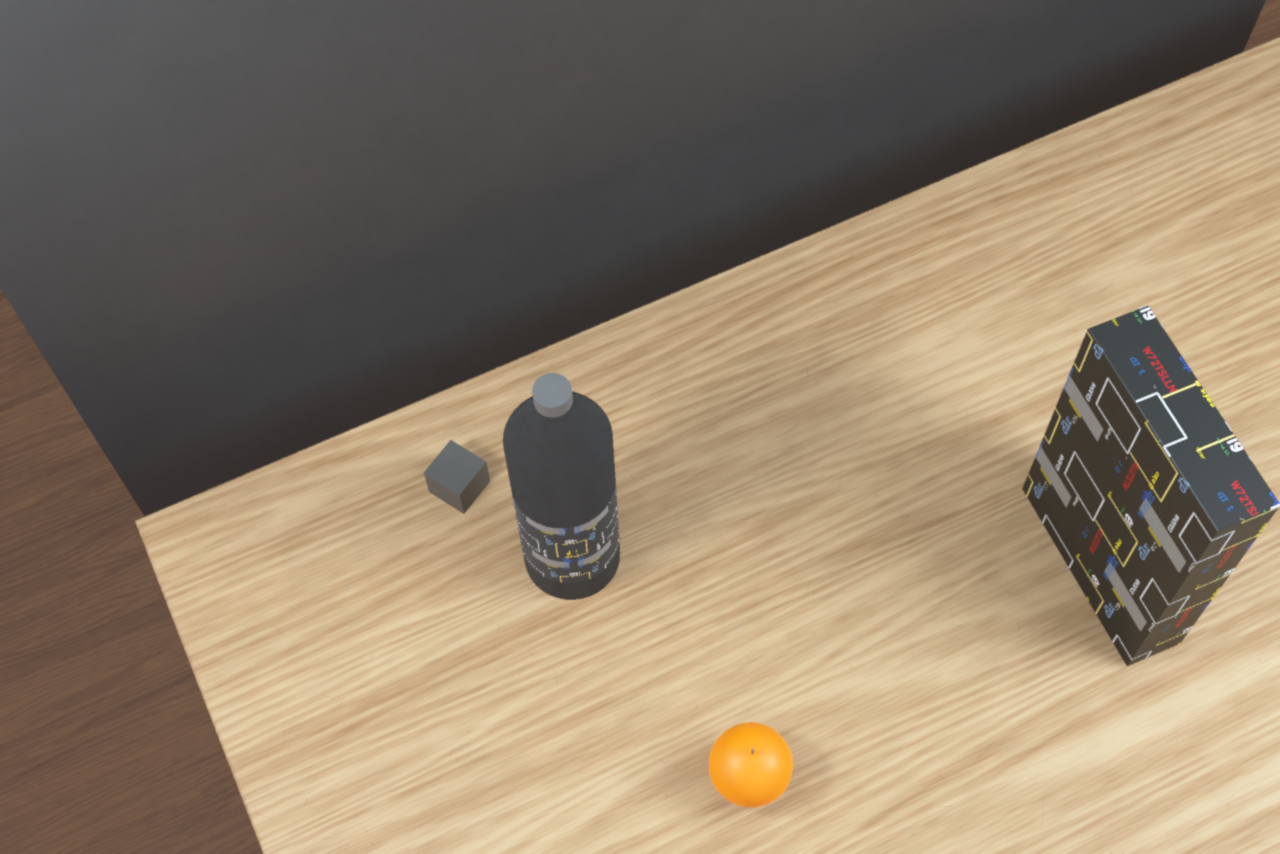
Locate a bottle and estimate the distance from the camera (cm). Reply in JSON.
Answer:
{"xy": [564, 489], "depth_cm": 137.2}

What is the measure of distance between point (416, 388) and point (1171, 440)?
86.3cm

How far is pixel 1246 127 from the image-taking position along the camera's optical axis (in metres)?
1.808

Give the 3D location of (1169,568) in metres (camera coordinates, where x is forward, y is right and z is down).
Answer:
(1.381, 0.420, 0.112)

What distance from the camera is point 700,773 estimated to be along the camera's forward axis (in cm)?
149.7

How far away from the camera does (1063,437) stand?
1484 mm

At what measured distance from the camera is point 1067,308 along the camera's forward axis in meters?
1.709

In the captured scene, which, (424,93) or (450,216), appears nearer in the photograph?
(424,93)

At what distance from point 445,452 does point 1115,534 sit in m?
0.597

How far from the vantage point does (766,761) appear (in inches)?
56.51

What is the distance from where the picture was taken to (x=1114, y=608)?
1.514 m

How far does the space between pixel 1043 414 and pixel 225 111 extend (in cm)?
79.7

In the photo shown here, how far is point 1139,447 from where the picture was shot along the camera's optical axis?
1.353 m

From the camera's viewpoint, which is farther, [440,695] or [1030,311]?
[1030,311]

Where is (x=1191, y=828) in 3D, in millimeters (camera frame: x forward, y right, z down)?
(1468, 465, 338)

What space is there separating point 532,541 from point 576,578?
0.069 metres

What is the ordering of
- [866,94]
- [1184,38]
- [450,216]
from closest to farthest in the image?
[450,216] < [866,94] < [1184,38]

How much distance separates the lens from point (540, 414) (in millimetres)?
1328
